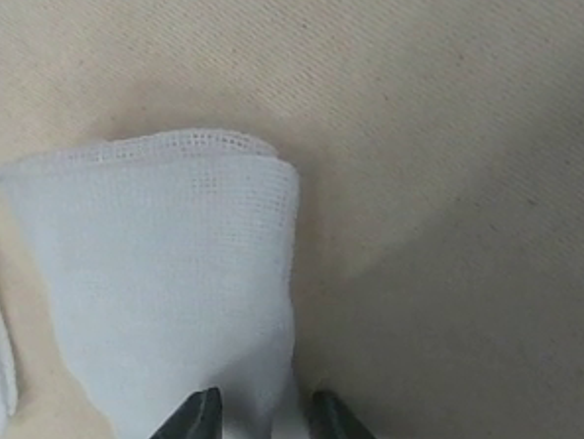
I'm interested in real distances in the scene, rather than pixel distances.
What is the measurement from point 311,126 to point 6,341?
0.320 ft

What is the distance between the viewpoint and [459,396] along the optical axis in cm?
13.3

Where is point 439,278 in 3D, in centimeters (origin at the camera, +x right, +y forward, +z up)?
(2.4, 12.7, -1.0)

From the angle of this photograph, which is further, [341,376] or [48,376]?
[48,376]

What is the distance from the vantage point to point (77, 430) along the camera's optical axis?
183 millimetres

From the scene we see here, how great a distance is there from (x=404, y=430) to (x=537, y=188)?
5.3 centimetres

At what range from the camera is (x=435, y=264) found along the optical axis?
0.415 feet

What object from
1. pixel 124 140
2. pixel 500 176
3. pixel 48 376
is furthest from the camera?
pixel 48 376

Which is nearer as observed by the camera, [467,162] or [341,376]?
[467,162]

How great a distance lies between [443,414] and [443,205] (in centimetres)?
3.9

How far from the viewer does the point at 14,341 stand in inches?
7.08

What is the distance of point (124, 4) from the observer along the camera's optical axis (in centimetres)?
13.4

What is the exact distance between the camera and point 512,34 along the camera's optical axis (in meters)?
0.11

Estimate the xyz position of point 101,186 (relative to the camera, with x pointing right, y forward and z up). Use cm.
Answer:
(-3.4, 14.0, 0.6)

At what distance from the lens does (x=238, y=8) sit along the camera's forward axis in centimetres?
12.5

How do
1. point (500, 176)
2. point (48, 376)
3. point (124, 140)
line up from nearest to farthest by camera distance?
point (500, 176), point (124, 140), point (48, 376)

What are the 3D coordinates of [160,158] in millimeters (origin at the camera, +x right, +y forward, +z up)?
(-23, 134, 10)

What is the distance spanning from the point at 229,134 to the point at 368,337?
0.04 metres

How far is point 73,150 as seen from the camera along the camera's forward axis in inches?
5.72

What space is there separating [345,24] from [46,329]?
3.92 inches

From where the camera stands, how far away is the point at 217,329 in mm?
142

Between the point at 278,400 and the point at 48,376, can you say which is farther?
the point at 48,376
